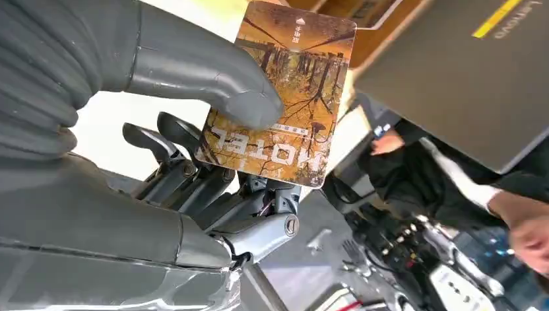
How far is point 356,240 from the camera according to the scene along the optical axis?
2.011 meters

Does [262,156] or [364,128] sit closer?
[262,156]

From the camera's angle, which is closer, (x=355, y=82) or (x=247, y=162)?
(x=247, y=162)

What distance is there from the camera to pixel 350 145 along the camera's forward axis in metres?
0.626

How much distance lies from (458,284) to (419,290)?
21.6cm

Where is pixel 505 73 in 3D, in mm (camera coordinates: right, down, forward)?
(273, -97, 337)

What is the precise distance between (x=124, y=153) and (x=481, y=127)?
0.396 m

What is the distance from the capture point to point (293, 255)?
3519 mm

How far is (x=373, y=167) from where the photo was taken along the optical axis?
91.0cm

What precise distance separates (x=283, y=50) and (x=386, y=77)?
35.7cm

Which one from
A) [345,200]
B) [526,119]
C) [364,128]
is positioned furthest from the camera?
[345,200]

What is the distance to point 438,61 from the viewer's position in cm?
39.6

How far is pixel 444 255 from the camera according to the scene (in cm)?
188.3

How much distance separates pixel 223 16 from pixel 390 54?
29.6 centimetres

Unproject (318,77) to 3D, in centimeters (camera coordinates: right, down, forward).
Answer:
(1.9, -3.3, 12.2)

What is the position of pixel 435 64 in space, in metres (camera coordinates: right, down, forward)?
(0.224, -0.127, 0.396)

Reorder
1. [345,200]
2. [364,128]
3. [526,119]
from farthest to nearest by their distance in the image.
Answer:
1. [345,200]
2. [364,128]
3. [526,119]

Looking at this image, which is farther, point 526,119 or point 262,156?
point 526,119

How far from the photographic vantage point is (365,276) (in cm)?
184.0

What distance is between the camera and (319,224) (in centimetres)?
333.7

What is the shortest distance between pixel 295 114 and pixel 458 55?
1.225 ft

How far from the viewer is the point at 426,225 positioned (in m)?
2.018

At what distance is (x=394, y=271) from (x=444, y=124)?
1.778 metres
